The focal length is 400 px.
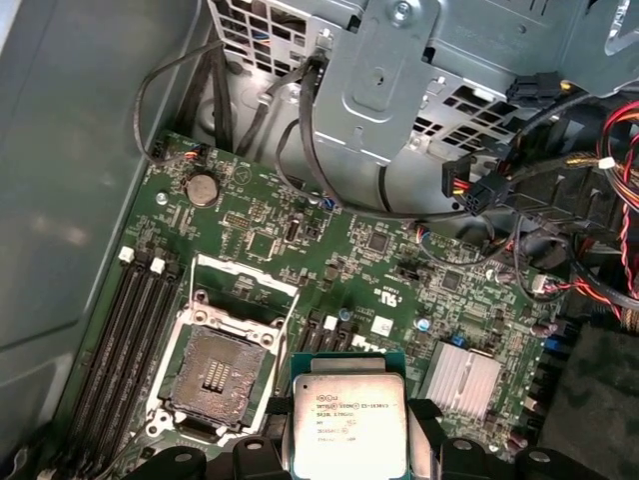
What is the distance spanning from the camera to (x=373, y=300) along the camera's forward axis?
0.892 feet

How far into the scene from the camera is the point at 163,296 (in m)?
0.26

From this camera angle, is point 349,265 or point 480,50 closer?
point 480,50

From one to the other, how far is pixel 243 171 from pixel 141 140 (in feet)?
0.21

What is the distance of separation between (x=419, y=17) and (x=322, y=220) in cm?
13.1

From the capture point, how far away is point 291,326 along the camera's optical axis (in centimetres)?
26.7

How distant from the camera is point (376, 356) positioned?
152 millimetres

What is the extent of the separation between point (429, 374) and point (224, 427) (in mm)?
143

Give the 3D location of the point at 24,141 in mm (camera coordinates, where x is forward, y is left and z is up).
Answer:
(149, 112, 40)

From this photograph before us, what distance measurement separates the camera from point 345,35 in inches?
7.39

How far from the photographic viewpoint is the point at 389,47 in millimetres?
189

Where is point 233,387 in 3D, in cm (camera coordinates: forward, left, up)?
(26.2, 5.7, -9.4)

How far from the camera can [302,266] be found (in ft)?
0.88

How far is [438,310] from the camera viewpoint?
0.903 feet

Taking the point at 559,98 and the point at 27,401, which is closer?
the point at 559,98

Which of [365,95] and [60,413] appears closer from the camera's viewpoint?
[365,95]

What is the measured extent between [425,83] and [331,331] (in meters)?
0.16

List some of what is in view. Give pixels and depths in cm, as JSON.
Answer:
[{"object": "green board", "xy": [329, 241], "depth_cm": 27.0}, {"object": "cpu", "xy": [348, 421], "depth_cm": 14.2}]
